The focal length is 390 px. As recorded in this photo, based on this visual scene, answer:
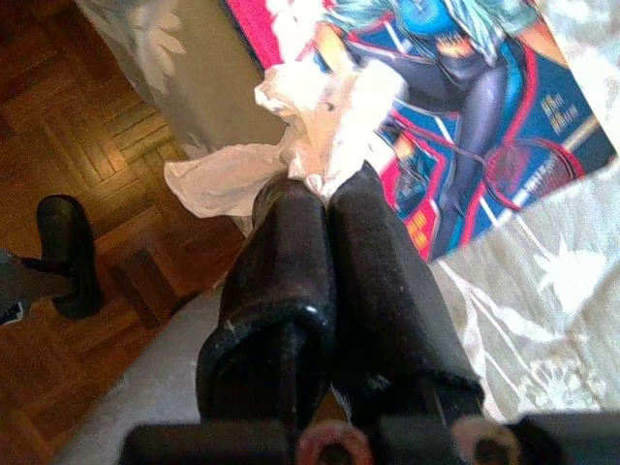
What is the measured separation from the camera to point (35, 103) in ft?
2.06

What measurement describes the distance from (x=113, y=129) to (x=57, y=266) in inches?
9.66

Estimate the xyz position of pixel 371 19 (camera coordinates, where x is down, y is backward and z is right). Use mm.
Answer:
(-107, -196, 32)

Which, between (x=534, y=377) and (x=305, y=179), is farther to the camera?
(x=534, y=377)

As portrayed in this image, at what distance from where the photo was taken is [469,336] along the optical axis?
234mm

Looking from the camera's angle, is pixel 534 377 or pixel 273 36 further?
pixel 534 377

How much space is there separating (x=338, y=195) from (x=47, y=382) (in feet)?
2.68

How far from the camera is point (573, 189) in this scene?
22.4cm

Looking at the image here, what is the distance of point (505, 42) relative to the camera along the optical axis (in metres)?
0.20

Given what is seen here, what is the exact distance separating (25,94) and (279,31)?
62.9cm

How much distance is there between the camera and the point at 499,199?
0.695ft

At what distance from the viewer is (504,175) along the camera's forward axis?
210 mm

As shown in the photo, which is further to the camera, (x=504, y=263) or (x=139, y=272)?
(x=139, y=272)

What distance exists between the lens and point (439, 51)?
199 mm

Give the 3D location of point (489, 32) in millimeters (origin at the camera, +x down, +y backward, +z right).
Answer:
(-102, -200, 94)

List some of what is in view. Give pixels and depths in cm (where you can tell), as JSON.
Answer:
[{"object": "crumpled white tissue", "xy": [320, 122]}, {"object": "magazine", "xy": [465, 106], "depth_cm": 20.3}]

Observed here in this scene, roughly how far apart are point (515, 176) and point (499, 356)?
0.364ft

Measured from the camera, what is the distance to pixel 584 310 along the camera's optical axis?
0.783 ft
